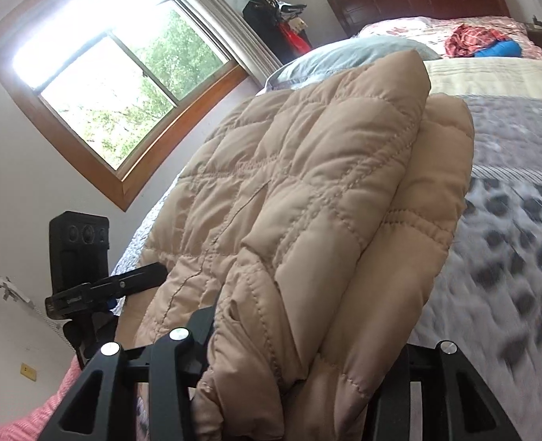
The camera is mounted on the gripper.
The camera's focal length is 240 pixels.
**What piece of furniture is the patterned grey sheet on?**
Bed

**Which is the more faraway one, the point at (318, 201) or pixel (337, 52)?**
pixel (337, 52)

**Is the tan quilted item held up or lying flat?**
Held

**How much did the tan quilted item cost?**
Can't tell from the photo.

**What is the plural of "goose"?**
Geese

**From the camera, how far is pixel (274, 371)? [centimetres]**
approximately 6.4 cm

